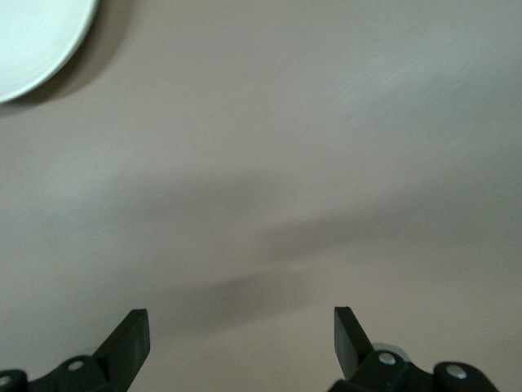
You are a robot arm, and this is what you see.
left/right distance from the fingertips to the whole plate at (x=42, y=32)
Answer: Probably 13.4 cm left.
Which direction along the image's vertical axis must the gripper shift to point at the whole plate?
Answer: Direction: up.
How far must I push the gripper forward so the fingertips line up with the whole plate?
Answer: 6.4 cm ahead.
